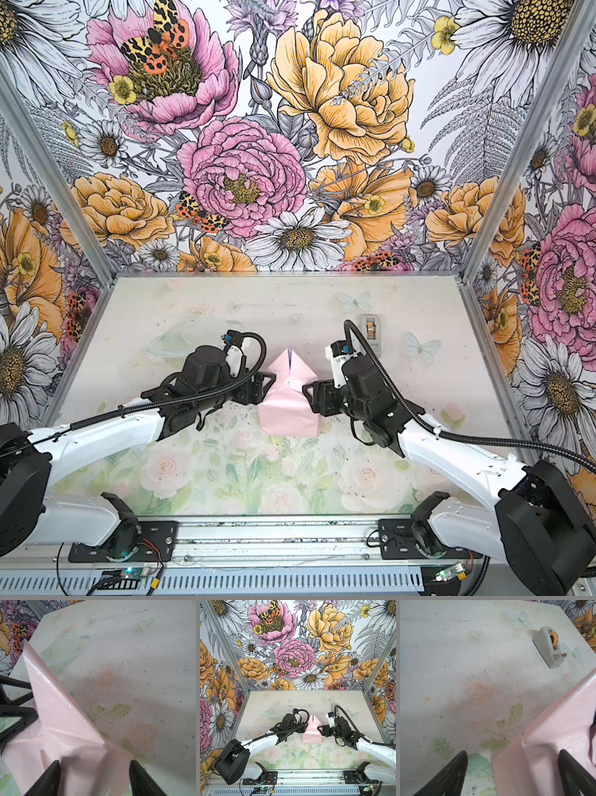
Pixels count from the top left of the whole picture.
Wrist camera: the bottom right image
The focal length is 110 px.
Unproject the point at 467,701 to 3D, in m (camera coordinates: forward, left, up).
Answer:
(0.228, 0.058, -0.006)

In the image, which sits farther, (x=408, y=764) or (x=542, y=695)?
(x=542, y=695)

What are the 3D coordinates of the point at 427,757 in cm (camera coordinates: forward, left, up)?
(18.3, 10.2, -8.1)

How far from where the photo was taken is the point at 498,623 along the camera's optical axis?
343 mm

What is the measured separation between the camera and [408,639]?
249mm

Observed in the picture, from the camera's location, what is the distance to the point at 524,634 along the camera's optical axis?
36.0cm

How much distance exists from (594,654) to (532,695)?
0.440 m

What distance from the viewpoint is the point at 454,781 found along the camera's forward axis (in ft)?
0.275

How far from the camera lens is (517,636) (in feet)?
1.126

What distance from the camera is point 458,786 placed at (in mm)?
87

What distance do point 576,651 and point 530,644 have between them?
23.0 centimetres

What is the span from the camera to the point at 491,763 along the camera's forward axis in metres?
0.193

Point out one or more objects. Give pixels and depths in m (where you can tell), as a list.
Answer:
- paper (556,735)
- small grey tape dispenser (550,645): 0.309 m

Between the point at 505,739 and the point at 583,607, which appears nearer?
the point at 505,739

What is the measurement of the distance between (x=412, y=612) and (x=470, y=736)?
296mm

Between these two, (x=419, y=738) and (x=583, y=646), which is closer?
(x=419, y=738)

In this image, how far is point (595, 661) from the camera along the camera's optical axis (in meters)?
0.425

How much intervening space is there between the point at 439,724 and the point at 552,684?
0.284 meters
